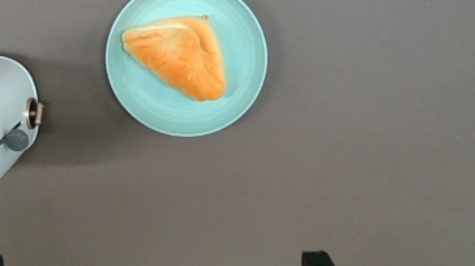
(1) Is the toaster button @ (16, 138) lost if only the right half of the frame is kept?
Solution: Yes
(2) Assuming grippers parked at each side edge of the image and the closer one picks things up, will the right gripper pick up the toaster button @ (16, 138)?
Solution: No
